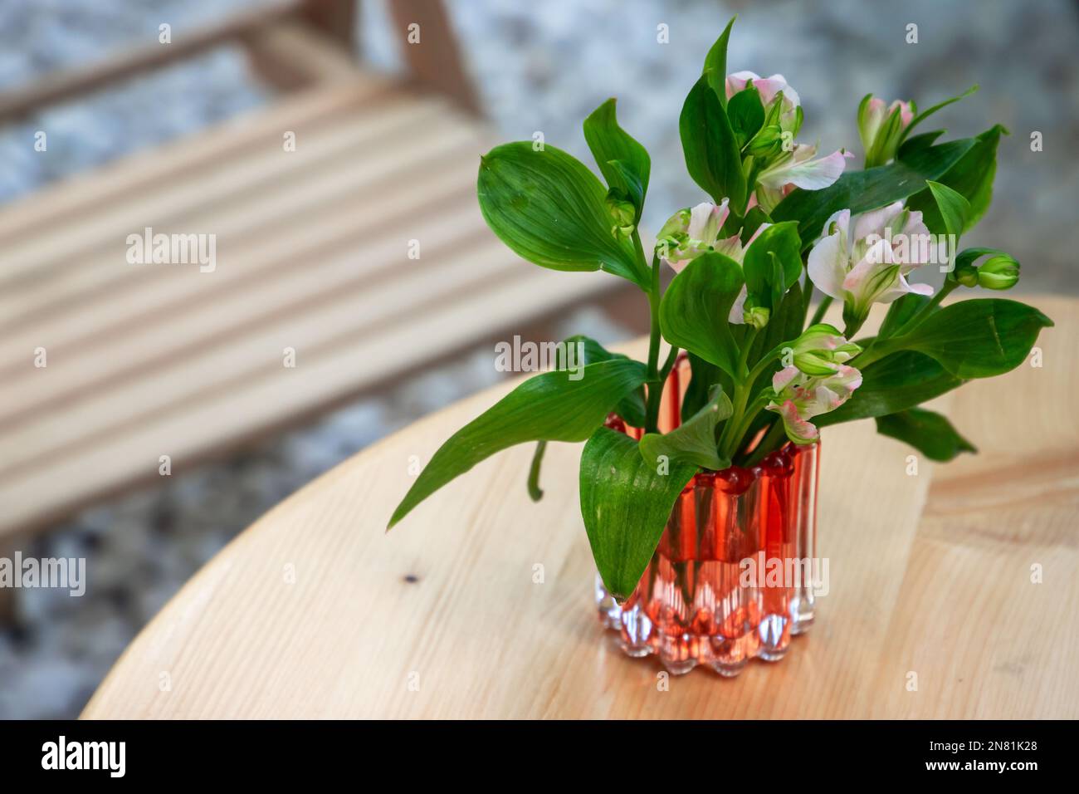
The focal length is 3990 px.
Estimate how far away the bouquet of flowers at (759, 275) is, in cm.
120.8
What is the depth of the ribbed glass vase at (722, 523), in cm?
127.2
